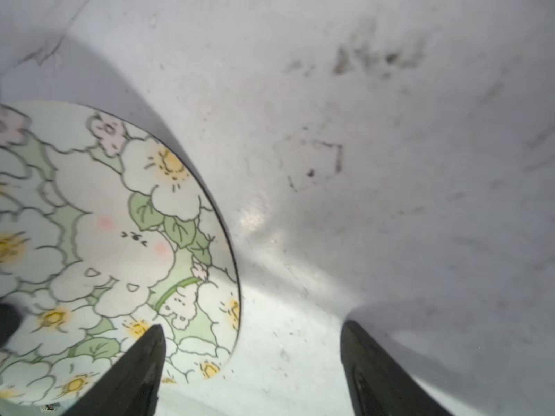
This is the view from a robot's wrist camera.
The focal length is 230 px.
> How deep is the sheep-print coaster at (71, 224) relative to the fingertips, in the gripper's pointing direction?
3.6 cm
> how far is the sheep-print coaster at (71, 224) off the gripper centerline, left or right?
Left: 9.0 cm
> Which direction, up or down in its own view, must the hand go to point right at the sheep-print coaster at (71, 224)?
Up
